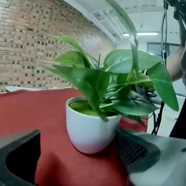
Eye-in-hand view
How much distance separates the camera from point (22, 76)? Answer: 122.7 centimetres.
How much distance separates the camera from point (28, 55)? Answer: 122.8 centimetres.
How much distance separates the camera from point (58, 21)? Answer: 152.9 centimetres.
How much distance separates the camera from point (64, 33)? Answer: 177.2 centimetres.
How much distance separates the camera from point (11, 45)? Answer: 92.6 centimetres.
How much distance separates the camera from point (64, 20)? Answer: 166.1 centimetres.
